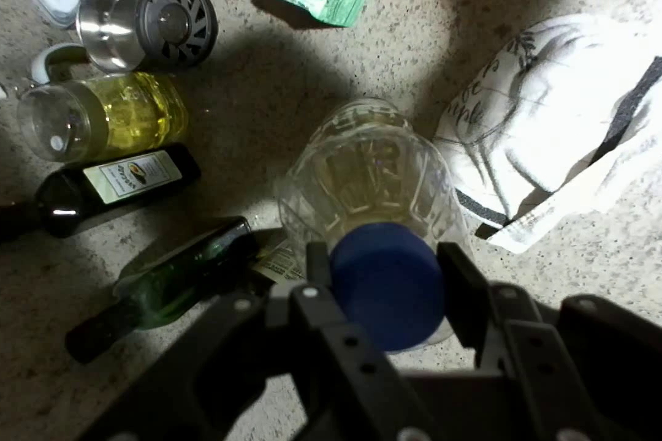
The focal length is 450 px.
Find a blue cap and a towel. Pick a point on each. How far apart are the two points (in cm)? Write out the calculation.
Blue cap: at (386, 274), depth ≈ 15.0 cm
Towel: at (550, 127), depth ≈ 39.5 cm
Gap across the image ≈ 21.6 cm
Depth gap = 39.5 - 15.0 = 24.5 cm
Total distance = sqrt(gap across the image^2 + depth gap^2) = sqrt(21.6^2 + 24.5^2) = 32.7 cm
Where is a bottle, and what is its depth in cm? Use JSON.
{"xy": [89, 193], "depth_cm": 44.3}
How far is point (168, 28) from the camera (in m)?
0.492
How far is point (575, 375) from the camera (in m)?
0.087
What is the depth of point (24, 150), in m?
0.474
